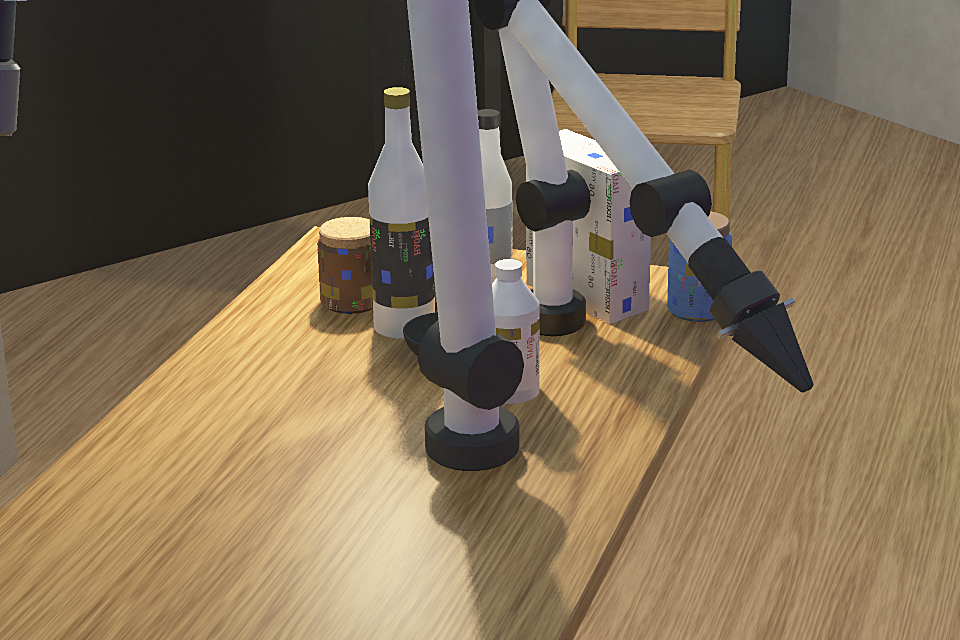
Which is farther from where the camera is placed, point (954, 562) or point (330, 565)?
point (954, 562)

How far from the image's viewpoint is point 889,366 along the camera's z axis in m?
4.220

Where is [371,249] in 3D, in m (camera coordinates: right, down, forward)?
(-0.131, -0.085, 2.317)

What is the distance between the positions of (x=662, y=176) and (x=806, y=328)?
2.372m

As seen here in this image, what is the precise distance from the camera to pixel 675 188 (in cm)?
208.7

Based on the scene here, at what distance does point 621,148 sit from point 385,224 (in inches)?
12.45

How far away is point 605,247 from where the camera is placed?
2329mm

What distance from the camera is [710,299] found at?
2.350 m

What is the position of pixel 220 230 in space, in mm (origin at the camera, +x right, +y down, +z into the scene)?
(-670, -231, 4969)

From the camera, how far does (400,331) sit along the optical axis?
2.333 metres

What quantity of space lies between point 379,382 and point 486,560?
41.1cm

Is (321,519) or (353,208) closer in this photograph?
(321,519)

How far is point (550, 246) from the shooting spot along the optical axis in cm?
230.1

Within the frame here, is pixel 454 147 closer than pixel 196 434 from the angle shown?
Yes

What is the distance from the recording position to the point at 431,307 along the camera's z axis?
2343 millimetres

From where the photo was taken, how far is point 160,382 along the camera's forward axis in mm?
2237

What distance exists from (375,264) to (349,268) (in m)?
0.069
